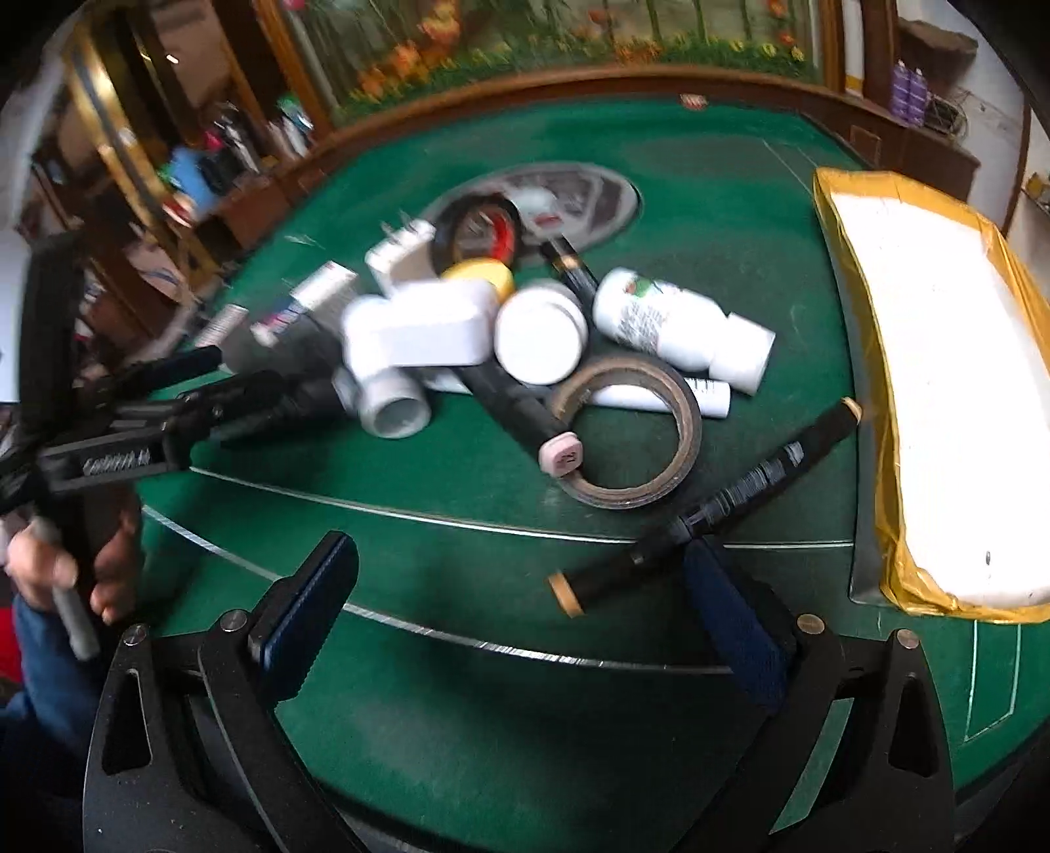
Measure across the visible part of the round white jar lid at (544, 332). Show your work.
True span ≈ 3.7 cm
Opposite edges: (497, 358), (582, 313)
Apparent span = √((582 - 497)² + (358 - 313)²) = 96 px
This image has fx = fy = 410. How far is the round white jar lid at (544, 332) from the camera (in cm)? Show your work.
Depth = focal length · true span / apparent span = 410 · 3.7 / 96 = 15.8 cm
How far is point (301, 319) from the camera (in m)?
0.206
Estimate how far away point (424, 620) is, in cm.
13.3
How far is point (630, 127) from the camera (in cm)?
37.7
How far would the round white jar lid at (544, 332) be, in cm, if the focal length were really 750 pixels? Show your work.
Depth = focal length · true span / apparent span = 750 · 3.7 / 96 = 28.9 cm
